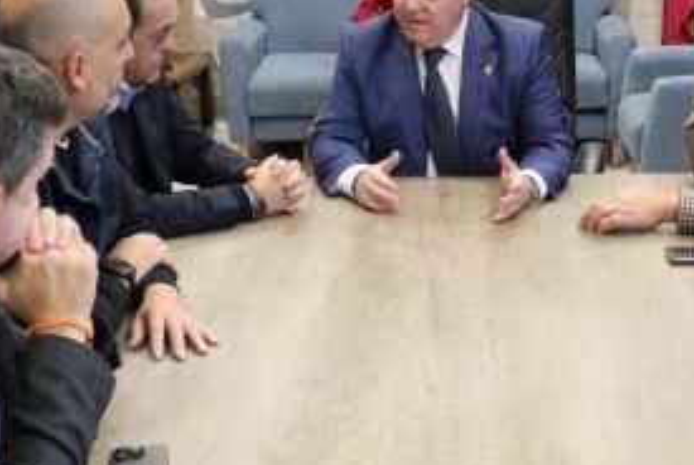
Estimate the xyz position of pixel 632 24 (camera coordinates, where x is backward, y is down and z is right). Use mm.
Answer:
(-6153, -939, 1286)

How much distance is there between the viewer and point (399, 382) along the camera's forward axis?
1.87 m

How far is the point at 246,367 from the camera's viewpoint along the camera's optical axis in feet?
6.40

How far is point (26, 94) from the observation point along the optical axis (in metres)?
1.64

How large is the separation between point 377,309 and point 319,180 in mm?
830

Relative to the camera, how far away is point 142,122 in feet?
9.55

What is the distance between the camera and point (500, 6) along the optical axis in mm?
4917

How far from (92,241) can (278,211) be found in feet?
1.55

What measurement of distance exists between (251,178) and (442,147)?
2.11ft

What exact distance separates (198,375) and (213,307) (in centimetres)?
29

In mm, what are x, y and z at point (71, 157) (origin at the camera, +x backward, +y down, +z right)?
(-2388, -125, -465)

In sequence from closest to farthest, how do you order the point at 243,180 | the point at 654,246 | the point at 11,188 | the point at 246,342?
the point at 11,188 < the point at 246,342 < the point at 654,246 < the point at 243,180

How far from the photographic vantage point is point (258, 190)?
270 centimetres

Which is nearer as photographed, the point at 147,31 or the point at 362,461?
the point at 362,461

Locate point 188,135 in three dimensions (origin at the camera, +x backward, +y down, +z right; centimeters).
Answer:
(-304, -21, -34)

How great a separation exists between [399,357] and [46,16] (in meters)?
0.81

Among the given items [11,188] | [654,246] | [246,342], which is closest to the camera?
[11,188]

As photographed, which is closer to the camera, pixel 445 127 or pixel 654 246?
pixel 654 246

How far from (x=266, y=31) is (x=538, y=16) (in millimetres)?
1442

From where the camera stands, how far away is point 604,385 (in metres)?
1.83

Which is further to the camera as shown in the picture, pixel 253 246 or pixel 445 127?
pixel 445 127

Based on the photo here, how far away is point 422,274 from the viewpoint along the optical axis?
2342mm

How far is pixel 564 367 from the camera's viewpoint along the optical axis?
1.89 metres
